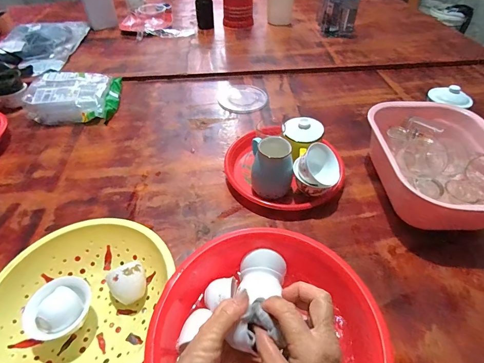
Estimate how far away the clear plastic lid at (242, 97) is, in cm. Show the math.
Opposite edges: (217, 99), (268, 99)
Physical span ≈ 15.2 cm
Span in the image = 268 - 217 = 51 px
Focal length ≈ 300 px
Depth = focal length * physical span / span in the image = 300 * 15.2 / 51 = 89.4 cm
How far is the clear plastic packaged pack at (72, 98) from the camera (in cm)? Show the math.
Opposite edges: (22, 97), (119, 101)
Physical span ≈ 27.4 cm
Span in the image = sqrt((119 - 22)^2 + (101 - 97)^2) = 97 px
Depth = focal length * physical span / span in the image = 300 * 27.4 / 97 = 84.7 cm
